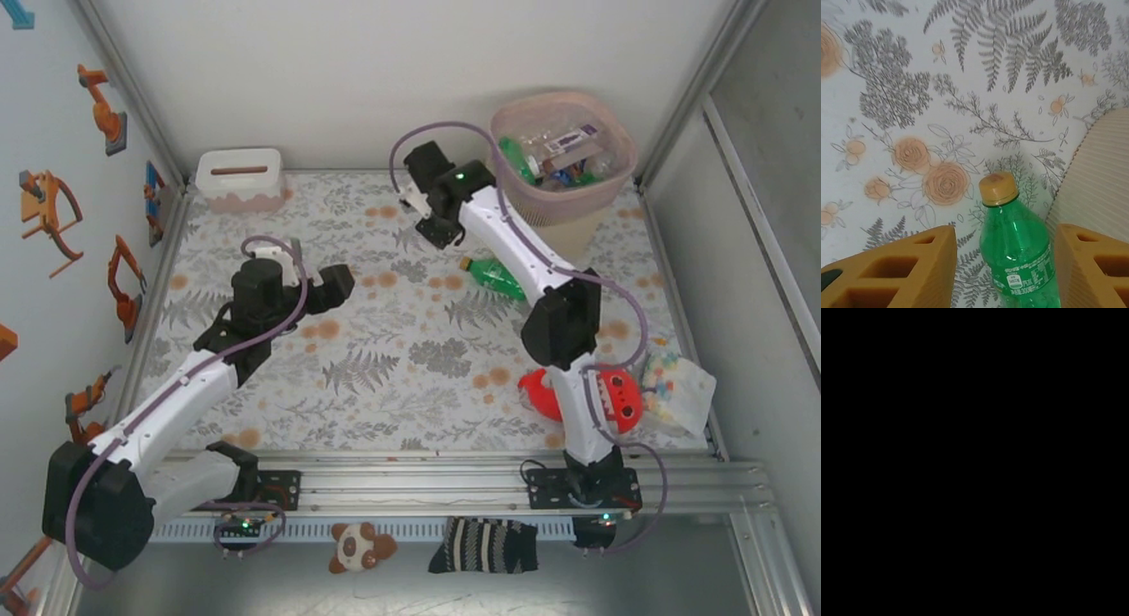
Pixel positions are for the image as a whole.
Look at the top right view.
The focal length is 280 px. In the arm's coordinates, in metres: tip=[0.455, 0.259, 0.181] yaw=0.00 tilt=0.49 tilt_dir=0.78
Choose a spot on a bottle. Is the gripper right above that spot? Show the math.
Bottle: at (1017, 251)
Spot straight below the gripper: (937, 154)
Gap right in the picture ≈ 0.052 m
Gap up in the picture ≈ -0.073 m
Picture right, in the arm's axes = (cos(yaw), sin(yaw)) = (cos(0.00), sin(0.00)) = (1.000, 0.000)
Picture up, in the arm's axes = (-sin(yaw), cos(yaw)) = (0.000, 1.000)
Move = gap right * picture right + gap up * picture up = 0.052 * (1.000, 0.000) + (-0.073) * (0.000, 1.000) = (0.052, -0.073) m
Goal = tip + move = (0.455, 0.259) + (0.052, -0.073) = (0.507, 0.186) m
Length of the move = sqrt(0.052^2 + (-0.073)^2) = 0.090 m
Lined up (within 0.02 m)? 0.090 >= 0.02, so no
